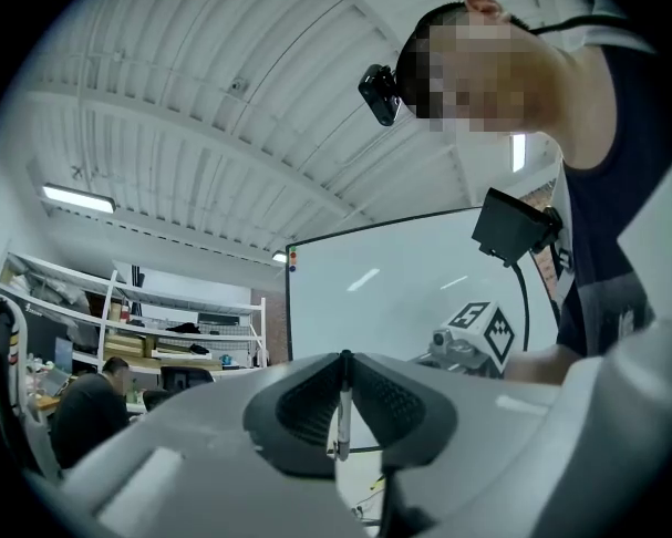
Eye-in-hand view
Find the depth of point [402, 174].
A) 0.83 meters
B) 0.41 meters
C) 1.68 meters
C) 1.68 meters
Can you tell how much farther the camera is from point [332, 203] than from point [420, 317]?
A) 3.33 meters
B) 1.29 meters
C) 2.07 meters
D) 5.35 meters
B) 1.29 meters
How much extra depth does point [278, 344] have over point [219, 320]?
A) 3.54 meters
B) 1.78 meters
B) 1.78 meters
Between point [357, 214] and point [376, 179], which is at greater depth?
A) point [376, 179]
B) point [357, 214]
B) point [357, 214]
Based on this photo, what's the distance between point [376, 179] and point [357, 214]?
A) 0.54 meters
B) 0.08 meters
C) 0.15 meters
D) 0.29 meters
A) 0.54 meters
